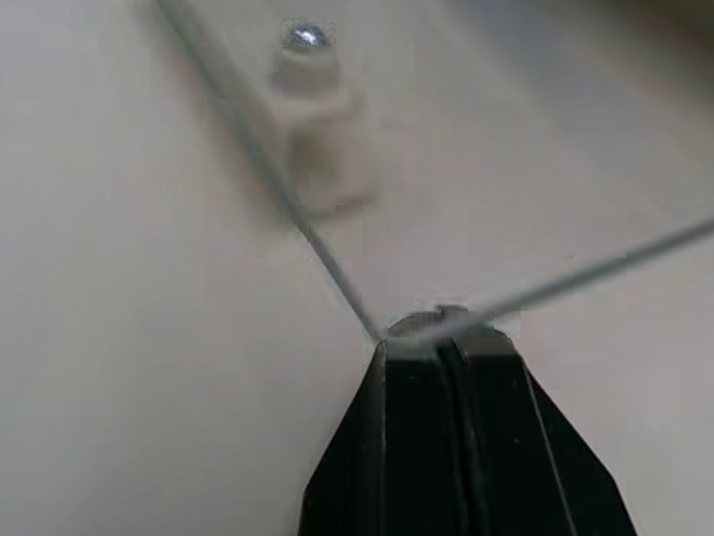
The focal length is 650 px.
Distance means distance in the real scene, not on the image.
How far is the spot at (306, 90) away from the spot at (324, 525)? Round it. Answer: 9 cm
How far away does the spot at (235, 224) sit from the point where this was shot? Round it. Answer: 14 cm
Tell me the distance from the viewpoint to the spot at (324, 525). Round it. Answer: 6 cm
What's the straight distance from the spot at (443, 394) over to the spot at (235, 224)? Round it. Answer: 8 cm
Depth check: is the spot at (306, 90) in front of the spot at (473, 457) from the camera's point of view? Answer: nope
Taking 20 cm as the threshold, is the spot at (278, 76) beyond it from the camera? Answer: nope
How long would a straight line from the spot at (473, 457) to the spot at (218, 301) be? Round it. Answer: 7 cm
